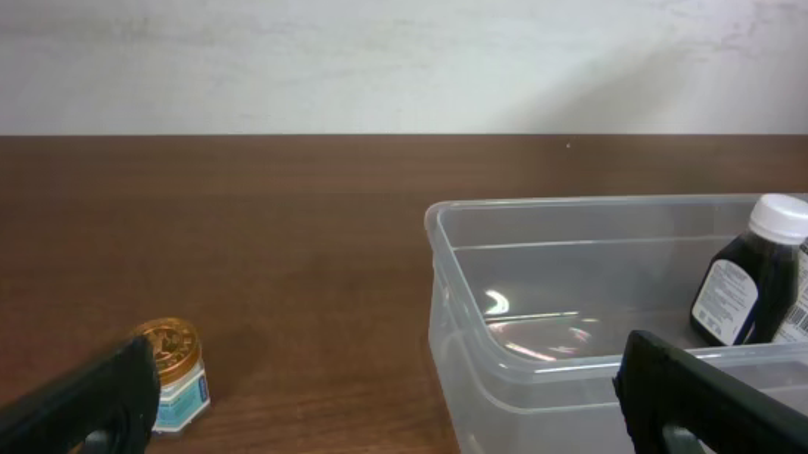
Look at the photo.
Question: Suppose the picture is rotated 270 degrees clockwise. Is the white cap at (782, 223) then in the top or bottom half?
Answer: top

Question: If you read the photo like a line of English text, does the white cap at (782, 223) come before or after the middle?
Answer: after

